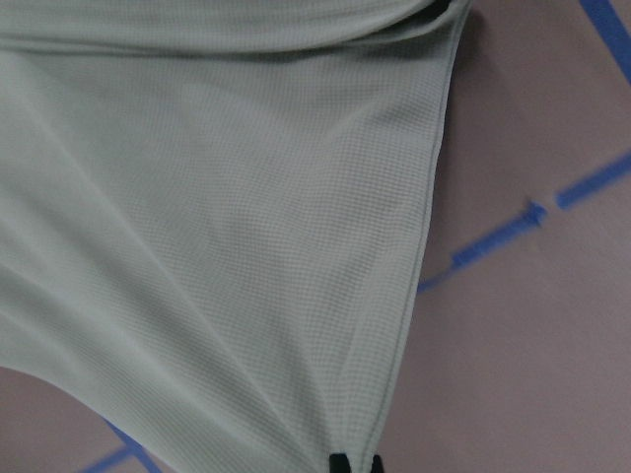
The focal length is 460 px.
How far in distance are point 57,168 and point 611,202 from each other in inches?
12.39

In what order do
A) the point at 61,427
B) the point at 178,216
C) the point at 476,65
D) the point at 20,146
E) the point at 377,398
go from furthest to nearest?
1. the point at 61,427
2. the point at 20,146
3. the point at 178,216
4. the point at 476,65
5. the point at 377,398

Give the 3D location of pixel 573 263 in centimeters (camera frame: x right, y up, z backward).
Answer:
(13.6, -1.5, -24.2)

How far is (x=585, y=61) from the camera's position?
21.5 cm

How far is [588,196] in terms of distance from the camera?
0.758 feet

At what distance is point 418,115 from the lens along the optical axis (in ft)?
0.764

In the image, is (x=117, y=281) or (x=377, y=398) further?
(x=117, y=281)

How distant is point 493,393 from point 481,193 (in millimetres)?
122

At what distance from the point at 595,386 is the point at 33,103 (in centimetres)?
36.8

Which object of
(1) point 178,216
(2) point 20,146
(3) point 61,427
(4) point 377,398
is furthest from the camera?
(3) point 61,427

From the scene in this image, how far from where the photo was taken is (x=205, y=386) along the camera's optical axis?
22.0 centimetres

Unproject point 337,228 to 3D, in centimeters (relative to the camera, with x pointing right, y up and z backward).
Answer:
(1.1, 0.3, -23.0)

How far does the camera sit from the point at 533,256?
0.245 m

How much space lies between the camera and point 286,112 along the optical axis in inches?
9.79

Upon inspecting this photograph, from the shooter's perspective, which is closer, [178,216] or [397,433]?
[178,216]

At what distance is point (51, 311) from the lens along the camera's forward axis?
0.287 m

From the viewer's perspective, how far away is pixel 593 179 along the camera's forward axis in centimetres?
22.9

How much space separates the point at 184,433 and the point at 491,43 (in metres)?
0.241

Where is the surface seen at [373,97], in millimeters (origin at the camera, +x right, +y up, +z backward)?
(29, 71, -235)

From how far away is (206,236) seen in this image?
0.251 metres

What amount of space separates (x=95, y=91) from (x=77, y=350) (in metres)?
0.156

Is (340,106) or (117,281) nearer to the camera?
(340,106)

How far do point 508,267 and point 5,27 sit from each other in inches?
12.53
